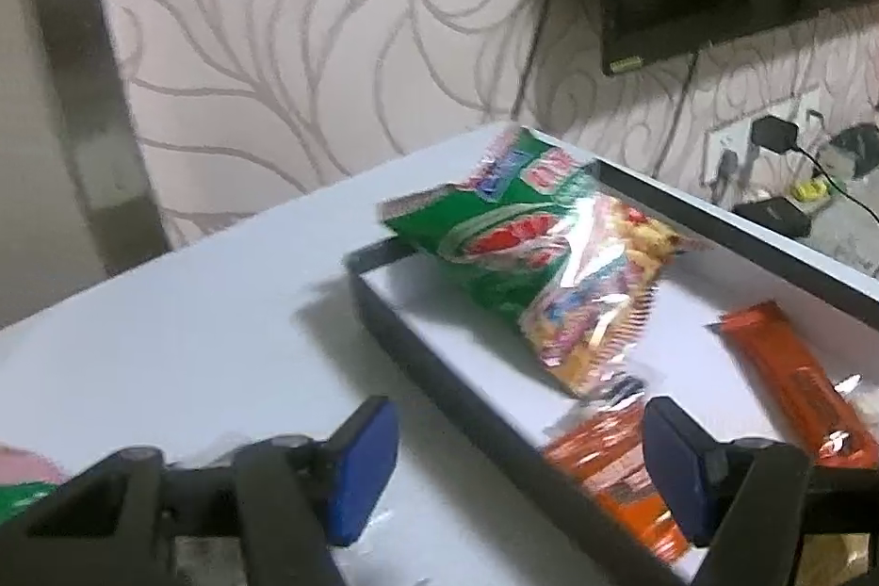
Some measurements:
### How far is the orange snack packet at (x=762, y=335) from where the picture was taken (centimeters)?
That's 32.1 centimeters.

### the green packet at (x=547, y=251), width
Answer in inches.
It measures about 4.3 inches.

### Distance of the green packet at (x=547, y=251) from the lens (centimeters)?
Depth: 31.8 centimeters.

